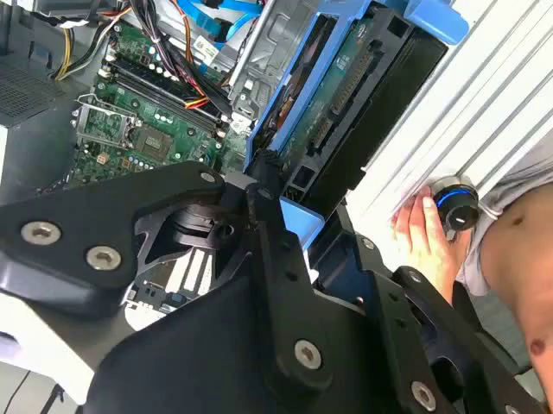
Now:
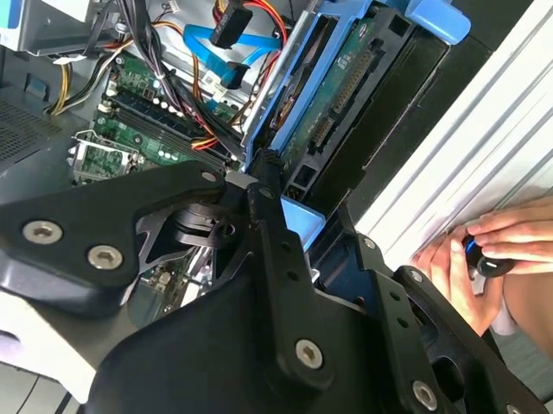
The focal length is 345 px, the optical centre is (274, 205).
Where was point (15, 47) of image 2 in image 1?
[30, 8]
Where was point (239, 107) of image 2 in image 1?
[227, 71]
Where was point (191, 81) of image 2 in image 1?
[183, 48]
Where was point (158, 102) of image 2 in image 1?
[154, 67]
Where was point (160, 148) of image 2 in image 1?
[156, 112]
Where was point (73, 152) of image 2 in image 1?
[76, 114]
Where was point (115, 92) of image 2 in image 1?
[114, 58]
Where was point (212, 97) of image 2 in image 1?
[202, 62]
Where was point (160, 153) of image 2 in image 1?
[156, 116]
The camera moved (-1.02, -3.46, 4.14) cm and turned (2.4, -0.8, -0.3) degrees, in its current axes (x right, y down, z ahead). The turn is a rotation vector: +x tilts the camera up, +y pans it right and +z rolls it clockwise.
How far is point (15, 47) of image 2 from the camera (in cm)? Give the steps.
Match in image 1: (30, 8)
Lens distortion: small
Without the rotation = (30, 8) rotated by (-2.4, 0.8, 0.3) degrees = (43, 27)
Shift in x = 43 - 15 = 28 px
Pixels from centre = 43 - 274 = -231 px
Depth = (focal length · move right - pixels from centre · move ahead) / shift = (345 · (-1.02) - (-231) · 4.14) / 28 = (-351.9 - (-956.34)) / 28 = 604.44 / 28 = 21.6 cm
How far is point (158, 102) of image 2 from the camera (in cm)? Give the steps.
Match in image 1: (154, 67)
Lens distortion: small
Without the rotation = (154, 67) rotated by (-2.4, 0.8, 0.3) degrees = (162, 83)
Shift in y = 83 - 102 = -19 px
Pixels from centre = 83 - 205 = -122 px
Depth = (focal length · move down - pixels from centre · move ahead) / shift = (345 · (-3.46) - (-122) · 4.14) / (-19) = (-1193.7 - (-505.08)) / (-19) = -688.62 / (-19) = 36.2 cm
